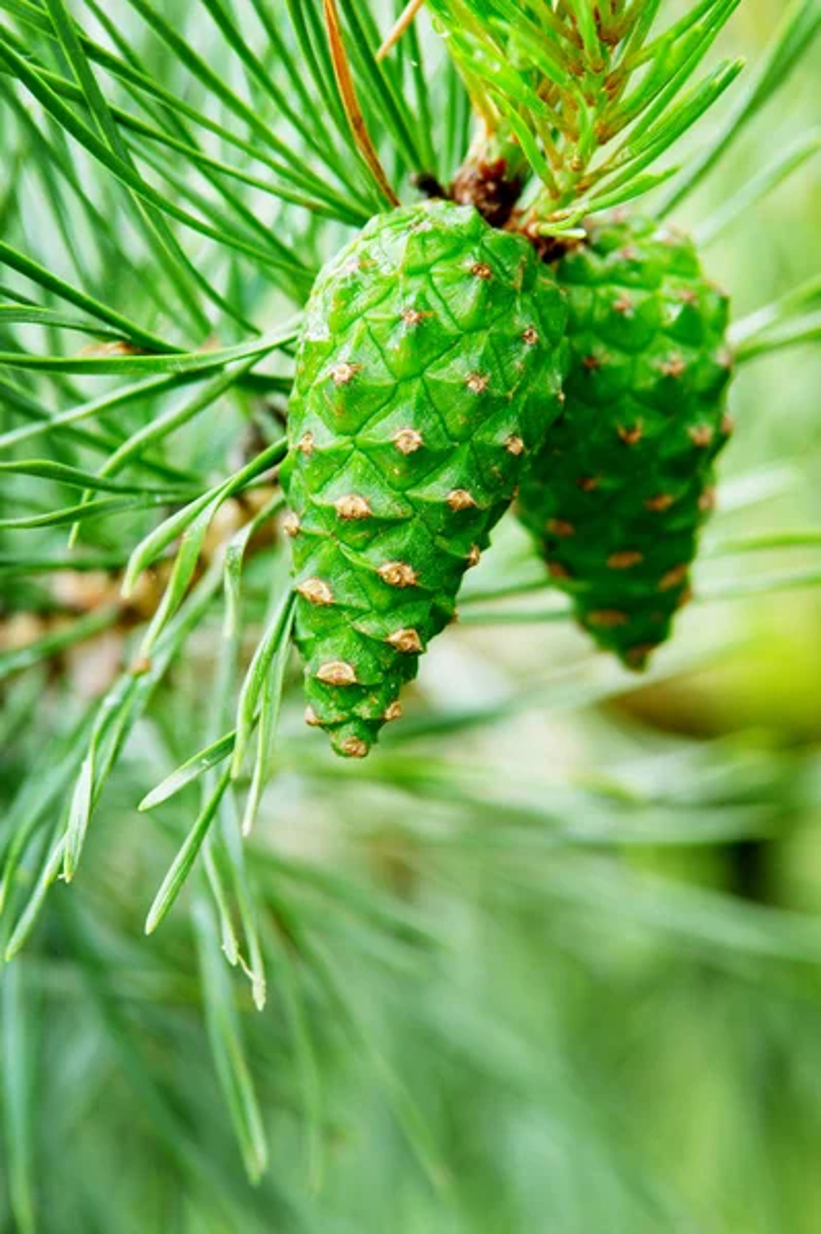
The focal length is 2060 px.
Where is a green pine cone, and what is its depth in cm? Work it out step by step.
Position in the image: (410, 445)
Edge pixels: (336, 749), (468, 206)
Size in pixels = sqrt((468 - 336)^2 + (749 - 206)^2) = 559 px
Real size: about 4.1 cm
Distance = focal length * real size / size in pixels = 2060 * 4.1 / 559 = 15.1 cm
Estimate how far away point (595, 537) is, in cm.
17.6
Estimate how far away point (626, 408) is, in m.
0.17
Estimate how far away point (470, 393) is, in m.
0.15
